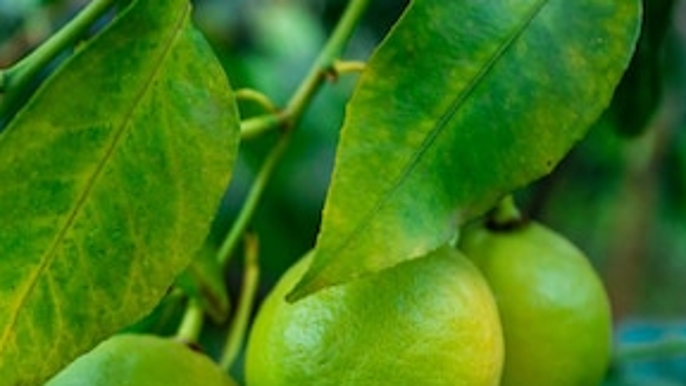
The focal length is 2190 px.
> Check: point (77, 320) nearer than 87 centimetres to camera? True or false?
True.
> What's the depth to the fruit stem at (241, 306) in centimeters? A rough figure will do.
Approx. 54 centimetres.
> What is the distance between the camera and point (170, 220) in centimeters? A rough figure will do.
Approx. 44 centimetres.
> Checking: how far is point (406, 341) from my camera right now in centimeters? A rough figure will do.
Approx. 47 centimetres.
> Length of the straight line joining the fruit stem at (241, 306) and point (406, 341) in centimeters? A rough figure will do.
Approx. 8 centimetres.
